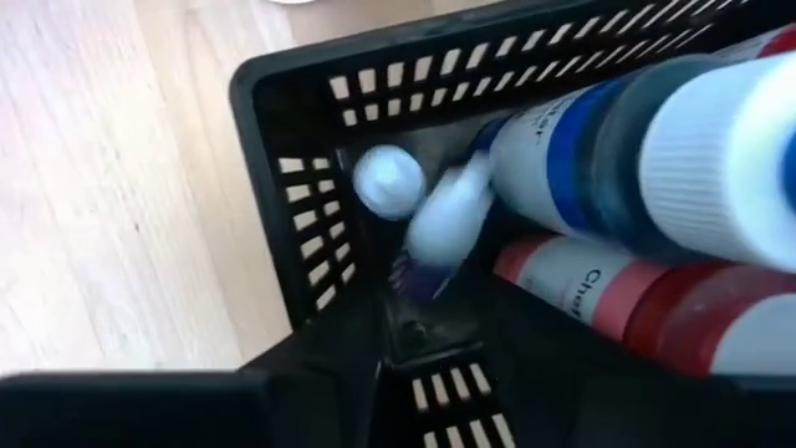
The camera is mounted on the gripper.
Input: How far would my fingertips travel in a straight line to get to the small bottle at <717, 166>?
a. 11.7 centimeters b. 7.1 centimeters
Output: b
